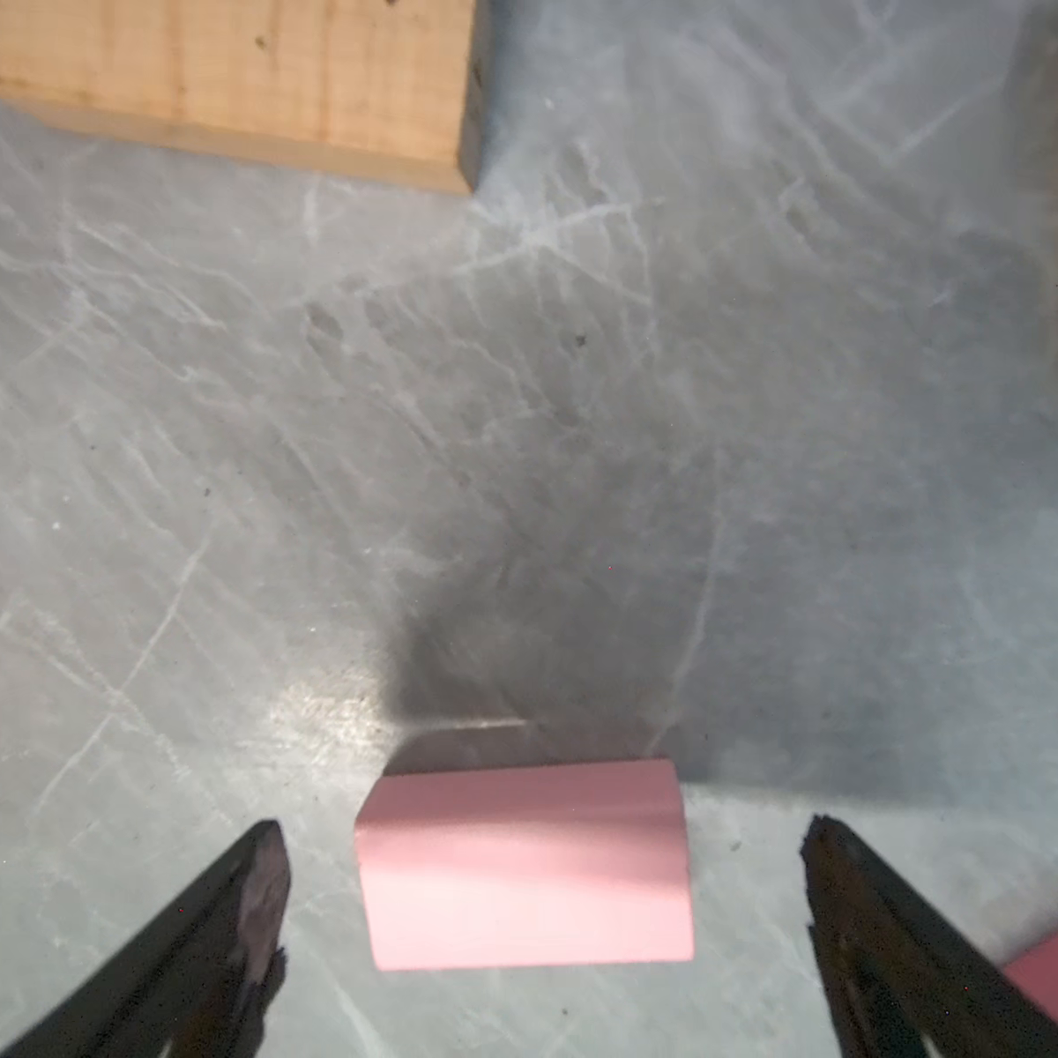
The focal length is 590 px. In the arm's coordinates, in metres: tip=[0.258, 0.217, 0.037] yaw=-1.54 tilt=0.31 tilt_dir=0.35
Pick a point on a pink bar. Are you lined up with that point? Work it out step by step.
Pink bar: at (525, 869)
Where the gripper would land: (547, 802)
Gap right in the image: about -0.003 m
Gap up in the image: about -0.011 m
Image right, in the arm's axes = (cos(yaw), sin(yaw)) = (cos(-1.54), sin(-1.54)) = (0.031, -1.000)
Image up, in the arm's axes = (-sin(yaw), cos(yaw)) = (1.000, 0.031)
Move = gap right * image right + gap up * image up = -0.003 * (0.031, -1.000) + (-0.011) * (1.000, 0.031) = (-0.011, 0.003) m
New position = tip + move = (0.258, 0.217) + (-0.011, 0.003) = (0.247, 0.220) m
Length of the move = sqrt((-0.011)^2 + 0.003^2) = 0.011 m
Lined up (within 0.02 m)? 0.011 < 0.02, so yes
